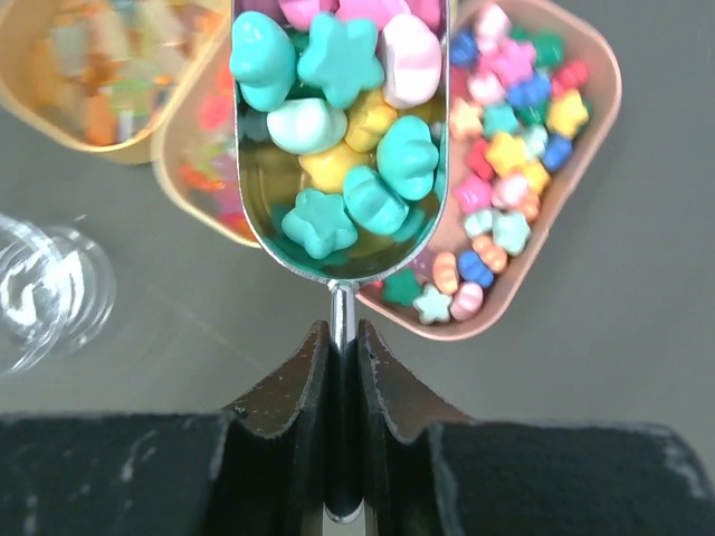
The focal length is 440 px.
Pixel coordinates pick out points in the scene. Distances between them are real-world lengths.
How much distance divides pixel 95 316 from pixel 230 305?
0.275 ft

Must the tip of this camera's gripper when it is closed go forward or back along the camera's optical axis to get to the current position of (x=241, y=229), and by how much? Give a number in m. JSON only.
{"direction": "forward", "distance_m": 0.101}

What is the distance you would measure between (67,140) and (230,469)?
0.258 metres

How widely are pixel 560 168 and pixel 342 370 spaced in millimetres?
210

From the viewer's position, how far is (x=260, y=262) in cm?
27.2

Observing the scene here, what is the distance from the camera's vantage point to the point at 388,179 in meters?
0.119

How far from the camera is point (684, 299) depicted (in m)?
0.278

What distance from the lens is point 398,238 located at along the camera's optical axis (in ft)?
0.410

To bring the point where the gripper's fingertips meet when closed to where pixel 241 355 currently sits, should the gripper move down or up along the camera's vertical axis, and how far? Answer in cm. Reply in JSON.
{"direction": "down", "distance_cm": 3.2}

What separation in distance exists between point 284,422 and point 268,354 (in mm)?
208

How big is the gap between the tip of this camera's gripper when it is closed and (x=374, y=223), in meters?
0.045

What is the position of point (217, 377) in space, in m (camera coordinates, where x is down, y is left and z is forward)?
(0.066, 0.087, 0.270)

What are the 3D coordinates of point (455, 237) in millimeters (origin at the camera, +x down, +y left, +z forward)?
(-21, -60, 267)

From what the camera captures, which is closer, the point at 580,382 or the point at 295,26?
the point at 295,26

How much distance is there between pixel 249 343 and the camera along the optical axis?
0.889ft

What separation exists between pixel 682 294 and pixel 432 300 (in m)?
0.166

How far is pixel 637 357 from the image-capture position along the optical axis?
0.277m

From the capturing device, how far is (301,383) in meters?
0.092

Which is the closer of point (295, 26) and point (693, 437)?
point (295, 26)

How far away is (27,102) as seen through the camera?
242mm

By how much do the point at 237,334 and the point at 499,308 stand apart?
0.156 meters

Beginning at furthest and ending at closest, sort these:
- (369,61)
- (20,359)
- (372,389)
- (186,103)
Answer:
(20,359) > (186,103) > (369,61) > (372,389)

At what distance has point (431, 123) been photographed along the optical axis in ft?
0.393

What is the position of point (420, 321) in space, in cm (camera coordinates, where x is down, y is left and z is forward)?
(2.9, -3.7, 25.9)

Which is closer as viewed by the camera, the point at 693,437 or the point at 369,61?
the point at 369,61

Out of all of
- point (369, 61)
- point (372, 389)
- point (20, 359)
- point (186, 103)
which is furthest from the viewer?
point (20, 359)

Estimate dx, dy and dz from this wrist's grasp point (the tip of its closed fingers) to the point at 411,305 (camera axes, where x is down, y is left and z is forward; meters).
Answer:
(0.000, -0.036, 0.111)
